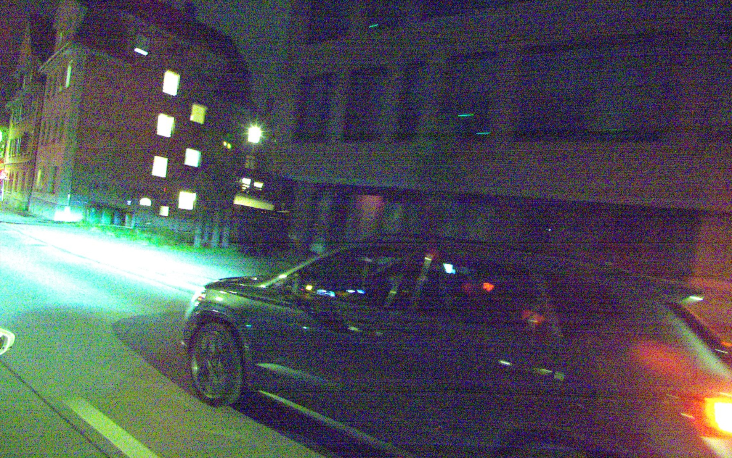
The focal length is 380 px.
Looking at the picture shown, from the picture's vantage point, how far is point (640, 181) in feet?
32.5

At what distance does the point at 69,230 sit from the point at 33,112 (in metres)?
21.8

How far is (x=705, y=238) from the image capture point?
10938mm

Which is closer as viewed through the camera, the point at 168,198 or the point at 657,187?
the point at 657,187

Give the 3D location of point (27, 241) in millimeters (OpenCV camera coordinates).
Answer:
(-10970, 75, 12128)

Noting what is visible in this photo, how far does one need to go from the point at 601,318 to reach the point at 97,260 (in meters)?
11.5

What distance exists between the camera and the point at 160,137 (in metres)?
25.7

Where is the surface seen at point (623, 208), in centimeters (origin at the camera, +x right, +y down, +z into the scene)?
(786, -92, 1157)

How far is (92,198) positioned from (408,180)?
20.9 m

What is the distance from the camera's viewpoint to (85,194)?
22993 millimetres

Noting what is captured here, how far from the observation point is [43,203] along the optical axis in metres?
24.5

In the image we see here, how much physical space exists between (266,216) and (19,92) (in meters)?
27.8

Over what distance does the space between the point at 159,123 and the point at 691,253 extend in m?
28.9

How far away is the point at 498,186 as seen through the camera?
38.6 feet

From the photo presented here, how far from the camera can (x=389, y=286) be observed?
129 inches

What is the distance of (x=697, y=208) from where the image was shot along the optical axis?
10523mm

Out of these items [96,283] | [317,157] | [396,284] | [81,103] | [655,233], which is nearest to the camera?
[396,284]

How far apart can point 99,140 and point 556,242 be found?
84.9 ft

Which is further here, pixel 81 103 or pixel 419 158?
pixel 81 103

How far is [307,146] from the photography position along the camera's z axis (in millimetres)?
16282

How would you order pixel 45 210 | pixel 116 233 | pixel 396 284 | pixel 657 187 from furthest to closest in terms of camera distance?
pixel 45 210 > pixel 116 233 > pixel 657 187 > pixel 396 284

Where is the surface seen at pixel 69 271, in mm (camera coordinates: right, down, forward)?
(-6482, 669, 8166)

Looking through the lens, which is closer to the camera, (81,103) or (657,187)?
(657,187)
